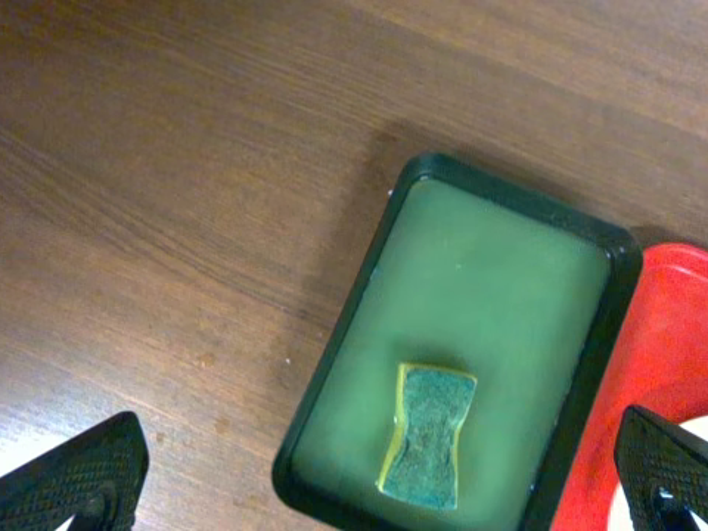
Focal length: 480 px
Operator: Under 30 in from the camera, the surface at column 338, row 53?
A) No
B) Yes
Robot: B
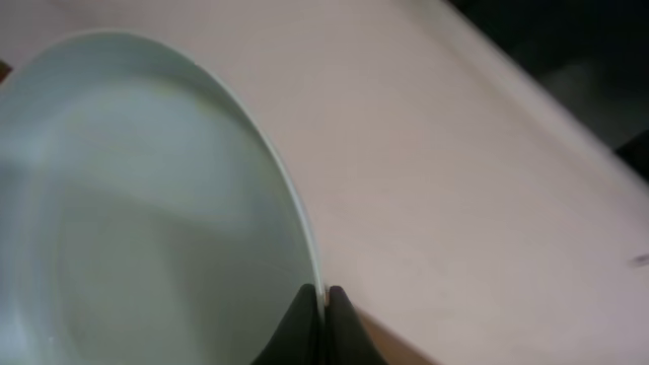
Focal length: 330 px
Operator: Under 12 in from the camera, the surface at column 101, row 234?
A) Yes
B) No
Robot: A
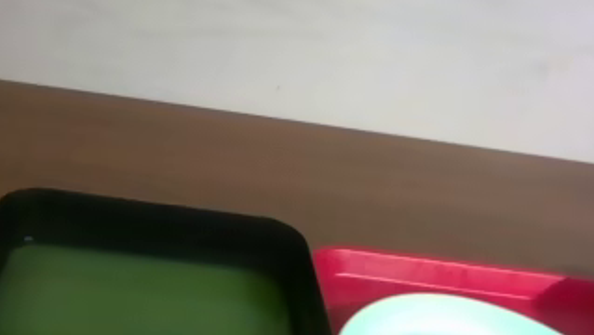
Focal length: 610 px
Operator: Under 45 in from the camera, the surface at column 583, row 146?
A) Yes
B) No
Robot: A
